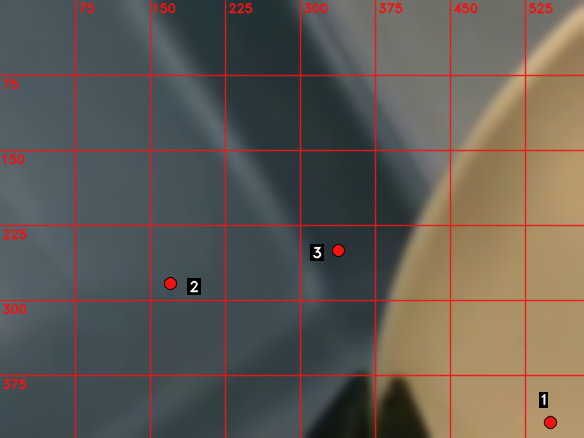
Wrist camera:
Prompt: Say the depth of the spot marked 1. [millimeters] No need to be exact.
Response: 166 mm.

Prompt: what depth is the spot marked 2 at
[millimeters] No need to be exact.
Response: 507 mm.

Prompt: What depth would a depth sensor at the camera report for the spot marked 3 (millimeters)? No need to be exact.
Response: 492 mm.

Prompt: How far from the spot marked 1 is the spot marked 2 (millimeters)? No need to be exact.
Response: 370 mm.

